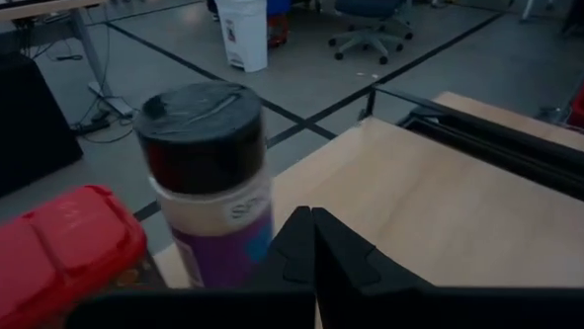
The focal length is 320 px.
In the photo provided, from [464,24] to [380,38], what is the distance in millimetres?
1299

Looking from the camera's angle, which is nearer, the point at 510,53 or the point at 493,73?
the point at 493,73

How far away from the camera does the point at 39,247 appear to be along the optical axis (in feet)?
0.319

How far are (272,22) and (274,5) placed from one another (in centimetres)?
16.0

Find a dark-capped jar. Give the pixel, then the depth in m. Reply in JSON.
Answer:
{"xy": [208, 185], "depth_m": 0.103}

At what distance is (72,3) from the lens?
1.665 meters

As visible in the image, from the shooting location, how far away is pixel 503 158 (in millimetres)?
478

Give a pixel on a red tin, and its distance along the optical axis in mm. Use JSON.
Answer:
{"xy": [46, 254], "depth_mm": 96}

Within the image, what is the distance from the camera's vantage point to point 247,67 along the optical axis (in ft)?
9.008

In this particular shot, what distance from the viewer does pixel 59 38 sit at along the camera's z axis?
1945mm

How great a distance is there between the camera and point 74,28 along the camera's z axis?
1.988 m

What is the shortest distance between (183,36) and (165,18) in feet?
2.848

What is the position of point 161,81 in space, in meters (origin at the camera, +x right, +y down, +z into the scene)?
(-1.080, -0.686, 2.617)

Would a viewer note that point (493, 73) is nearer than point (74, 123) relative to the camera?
No

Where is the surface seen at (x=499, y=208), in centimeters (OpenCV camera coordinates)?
(14.1, 3.0, 21.8)

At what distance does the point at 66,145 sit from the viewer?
170.9 centimetres

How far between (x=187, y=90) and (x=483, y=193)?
21.4cm

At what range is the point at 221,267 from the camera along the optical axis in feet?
0.411

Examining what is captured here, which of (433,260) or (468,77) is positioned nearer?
(433,260)
